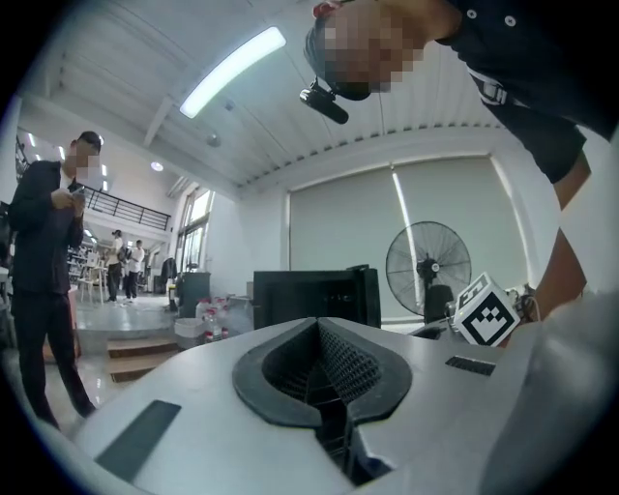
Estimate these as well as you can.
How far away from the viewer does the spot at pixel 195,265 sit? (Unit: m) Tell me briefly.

The spot at pixel 195,265 lies at roughly 3.00 m from the camera.

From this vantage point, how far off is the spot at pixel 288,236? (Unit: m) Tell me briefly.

The distance between the lens and the spot at pixel 288,236 is 2.33 m.

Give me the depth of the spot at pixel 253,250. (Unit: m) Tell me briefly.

The distance from the camera to the spot at pixel 253,250 is 2.34 m.

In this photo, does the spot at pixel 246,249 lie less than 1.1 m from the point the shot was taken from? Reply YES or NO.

NO.

